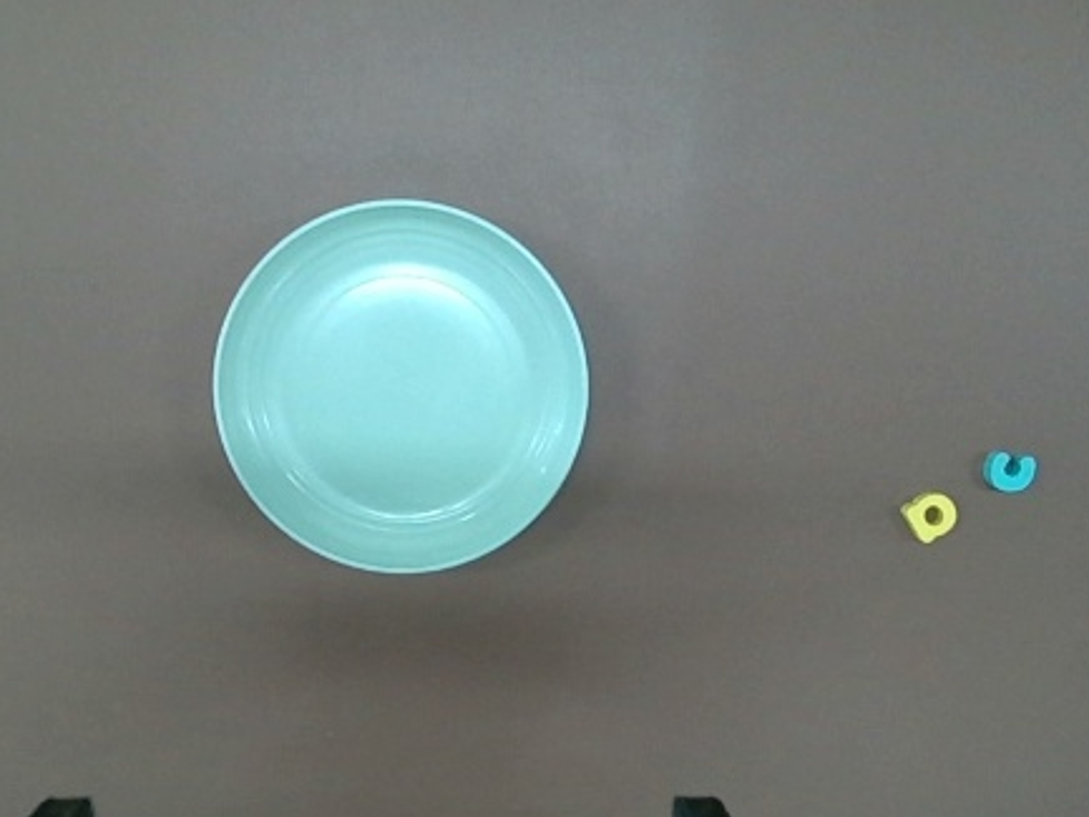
Q1. will need to grip the green plate, how wide is it
A) 20 centimeters B) 11 centimeters
A1. A)

Q2. Tell me the distance between the camera and the green plate.
A) 53 centimeters B) 26 centimeters
A2. A)

